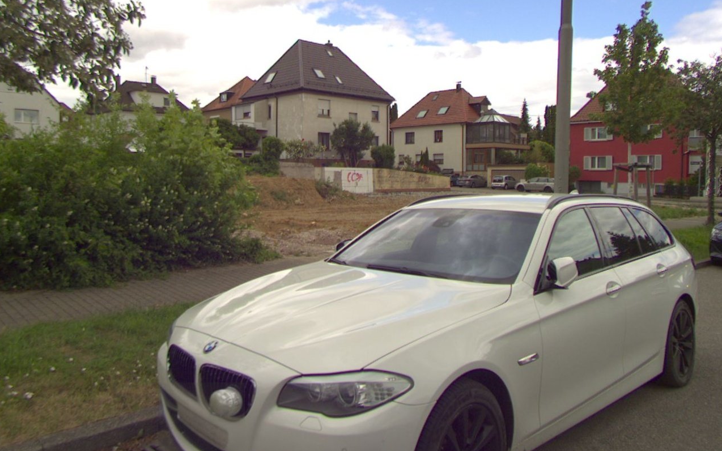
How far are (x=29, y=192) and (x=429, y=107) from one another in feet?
233

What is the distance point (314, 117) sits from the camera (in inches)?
1859

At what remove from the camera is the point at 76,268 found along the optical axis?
6.76m

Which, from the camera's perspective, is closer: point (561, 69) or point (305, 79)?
point (561, 69)

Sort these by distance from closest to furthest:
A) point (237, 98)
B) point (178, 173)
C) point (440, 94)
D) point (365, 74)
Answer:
1. point (178, 173)
2. point (365, 74)
3. point (237, 98)
4. point (440, 94)

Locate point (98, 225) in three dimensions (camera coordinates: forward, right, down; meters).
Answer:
(7.26, -3.53, 0.01)

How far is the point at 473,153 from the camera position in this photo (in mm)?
70646

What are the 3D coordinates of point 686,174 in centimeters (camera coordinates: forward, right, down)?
(5005, 2705, -427)

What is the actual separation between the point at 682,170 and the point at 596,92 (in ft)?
154

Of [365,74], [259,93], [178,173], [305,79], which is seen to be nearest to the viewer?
[178,173]

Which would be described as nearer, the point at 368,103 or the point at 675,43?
the point at 675,43

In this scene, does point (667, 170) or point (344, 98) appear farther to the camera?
point (667, 170)

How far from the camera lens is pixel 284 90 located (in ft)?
156

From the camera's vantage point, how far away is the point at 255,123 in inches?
1919

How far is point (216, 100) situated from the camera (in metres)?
62.1

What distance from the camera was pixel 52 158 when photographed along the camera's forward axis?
7158 millimetres

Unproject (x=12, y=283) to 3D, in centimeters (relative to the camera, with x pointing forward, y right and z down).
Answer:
(655, -425, 69)

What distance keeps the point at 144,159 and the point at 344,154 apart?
39233 mm

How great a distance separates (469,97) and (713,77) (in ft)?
183

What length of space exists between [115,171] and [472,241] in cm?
555

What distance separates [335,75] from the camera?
49.7 metres

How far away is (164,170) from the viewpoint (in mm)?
7907

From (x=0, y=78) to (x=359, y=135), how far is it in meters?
34.2
